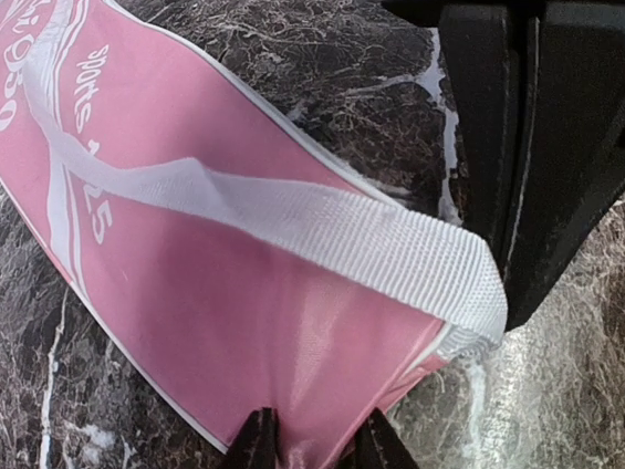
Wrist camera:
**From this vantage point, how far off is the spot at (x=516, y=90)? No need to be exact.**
about 7 centimetres

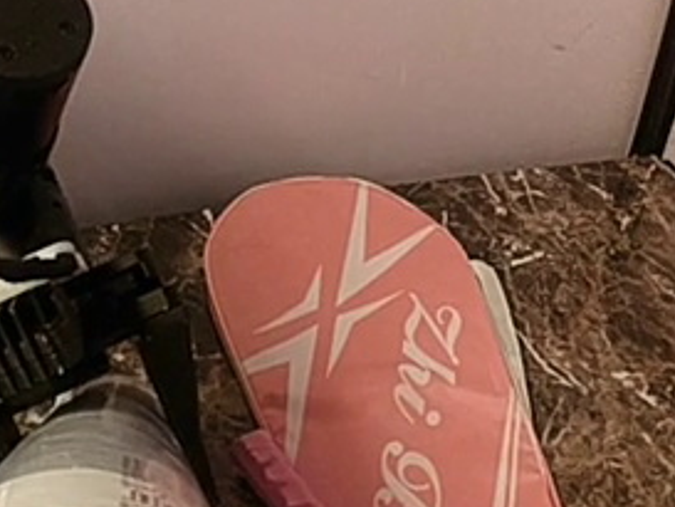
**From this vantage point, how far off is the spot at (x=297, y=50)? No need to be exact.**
about 76 centimetres

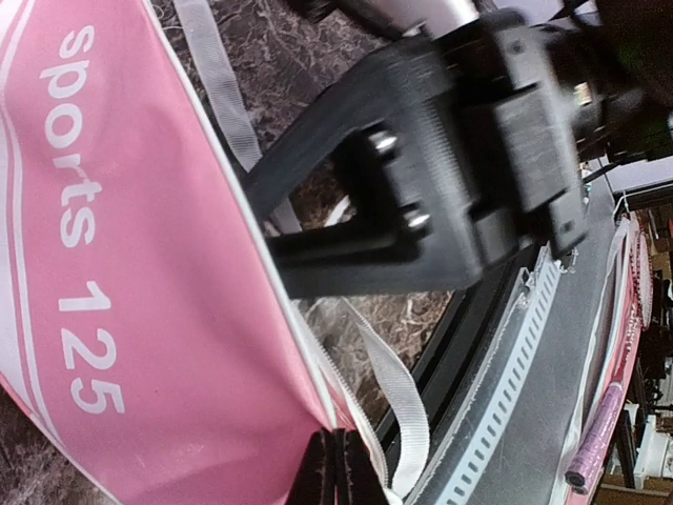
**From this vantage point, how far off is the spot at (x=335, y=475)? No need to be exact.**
about 7 centimetres

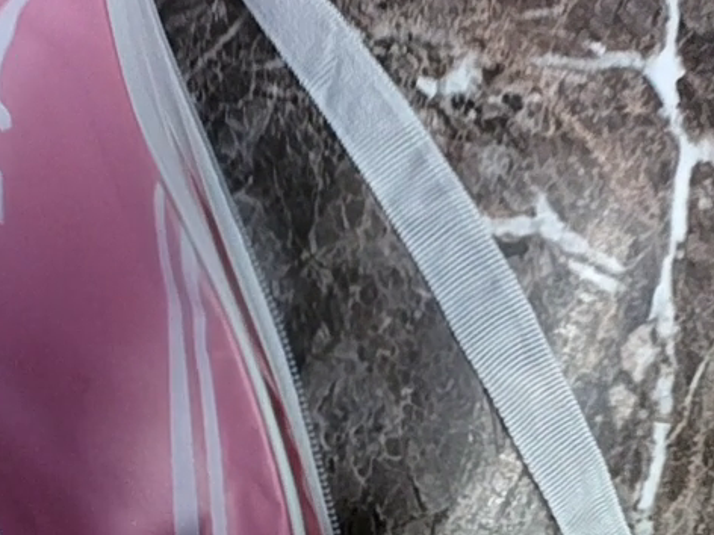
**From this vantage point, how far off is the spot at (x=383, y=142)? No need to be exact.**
about 13 centimetres

